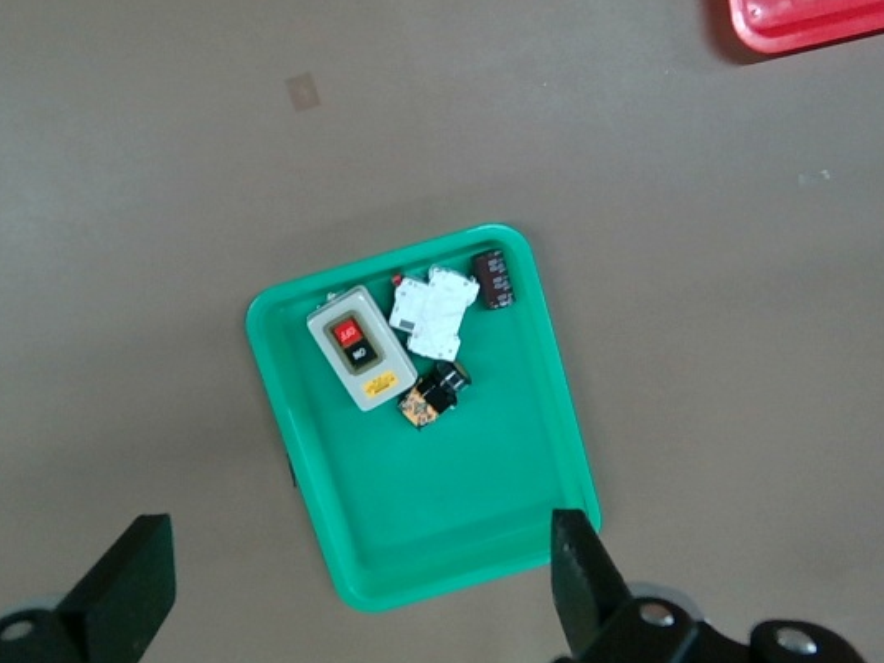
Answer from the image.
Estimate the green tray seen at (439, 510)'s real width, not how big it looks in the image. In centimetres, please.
The green tray seen at (439, 510): about 26.2 centimetres.
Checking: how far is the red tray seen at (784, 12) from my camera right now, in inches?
Depth: 22.4 inches.
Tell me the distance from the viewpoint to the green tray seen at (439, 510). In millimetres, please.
Roughly 629 millimetres.
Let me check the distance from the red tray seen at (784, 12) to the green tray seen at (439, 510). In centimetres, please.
Best guess: 56.3 centimetres.
